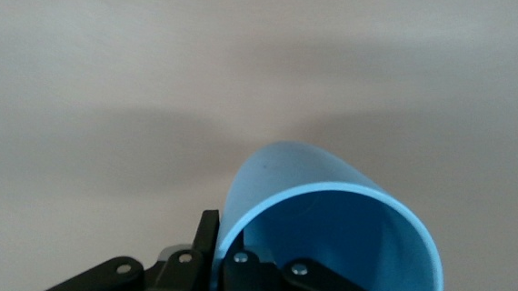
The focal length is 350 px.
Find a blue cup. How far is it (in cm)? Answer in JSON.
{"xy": [300, 204], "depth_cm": 24.1}
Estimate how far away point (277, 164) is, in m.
0.17
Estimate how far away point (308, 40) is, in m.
0.28
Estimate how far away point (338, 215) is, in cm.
20.3
